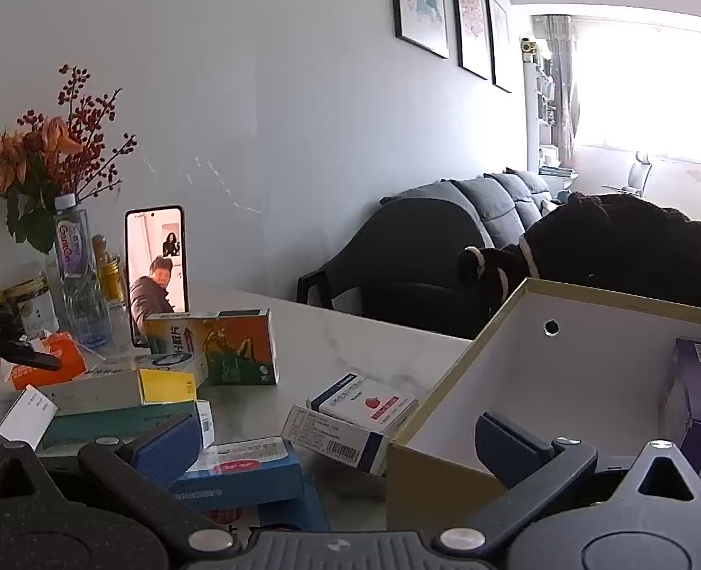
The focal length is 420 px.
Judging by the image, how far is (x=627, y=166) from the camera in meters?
3.662

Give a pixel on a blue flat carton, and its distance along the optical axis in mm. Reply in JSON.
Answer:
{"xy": [242, 471], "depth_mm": 239}

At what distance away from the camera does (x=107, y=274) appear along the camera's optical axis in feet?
2.148

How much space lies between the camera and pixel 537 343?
41.7cm

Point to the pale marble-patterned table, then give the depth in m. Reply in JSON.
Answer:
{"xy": [374, 342], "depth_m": 0.555}

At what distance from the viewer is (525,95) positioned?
11.217ft

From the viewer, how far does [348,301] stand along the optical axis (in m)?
1.391

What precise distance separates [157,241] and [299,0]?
0.951 m

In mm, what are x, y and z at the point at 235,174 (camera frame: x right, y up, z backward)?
(-268, 262, -964)

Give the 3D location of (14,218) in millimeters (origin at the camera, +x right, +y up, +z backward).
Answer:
(-468, 104, -460)

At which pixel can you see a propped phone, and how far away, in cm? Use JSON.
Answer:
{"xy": [156, 273], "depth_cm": 46.2}

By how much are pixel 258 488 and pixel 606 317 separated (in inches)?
13.73

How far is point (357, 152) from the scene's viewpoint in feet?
4.514

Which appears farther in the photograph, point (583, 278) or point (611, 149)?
point (611, 149)

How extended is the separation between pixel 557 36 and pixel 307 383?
15.641 feet

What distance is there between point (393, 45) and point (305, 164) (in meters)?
0.722

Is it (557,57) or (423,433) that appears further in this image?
(557,57)

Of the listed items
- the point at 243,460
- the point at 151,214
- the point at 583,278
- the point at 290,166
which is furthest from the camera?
the point at 290,166

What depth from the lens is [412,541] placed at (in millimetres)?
51

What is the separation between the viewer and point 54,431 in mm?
259
